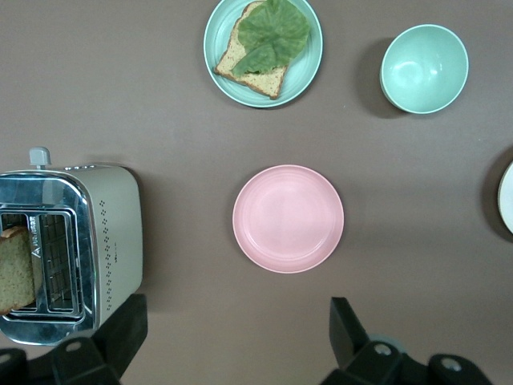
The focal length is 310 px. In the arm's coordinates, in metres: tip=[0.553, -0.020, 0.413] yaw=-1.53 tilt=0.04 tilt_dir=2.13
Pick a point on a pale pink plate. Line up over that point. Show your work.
Pale pink plate: at (288, 219)
Spot straight below the gripper: (261, 205)
Error right in the image ≈ 0.050 m
Error up in the image ≈ -0.027 m
Image right, in the arm's axes = (cos(yaw), sin(yaw)) = (cos(-1.53), sin(-1.53)) = (0.041, -0.999)
Image up, in the arm's axes = (-sin(yaw), cos(yaw)) = (0.999, 0.041)
Move = error right × image right + error up × image up = 0.050 × (0.041, -0.999) + (-0.027) × (0.999, 0.041) = (-0.025, -0.051) m
Goal = tip + move = (0.553, -0.020) + (-0.025, -0.051) = (0.528, -0.071) m
Length of the move = √((-0.025)² + (-0.051)²) = 0.057 m
Lined up already (within 0.02 m)? 0.057 ≥ 0.02, so no
